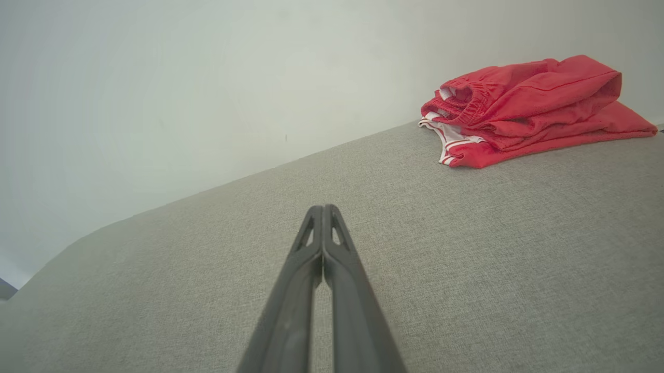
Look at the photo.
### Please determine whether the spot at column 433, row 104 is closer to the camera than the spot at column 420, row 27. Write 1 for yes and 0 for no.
1

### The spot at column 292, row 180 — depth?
I'd estimate 0.399 metres.

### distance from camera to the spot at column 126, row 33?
Estimated at 0.505 metres.

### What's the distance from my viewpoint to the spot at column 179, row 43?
Roughly 0.518 metres from the viewpoint.

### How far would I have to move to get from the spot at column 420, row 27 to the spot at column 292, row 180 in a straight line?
About 0.421 metres, straight-line.

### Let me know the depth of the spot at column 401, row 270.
I'd say 0.209 metres.

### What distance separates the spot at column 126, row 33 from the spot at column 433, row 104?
approx 0.629 metres

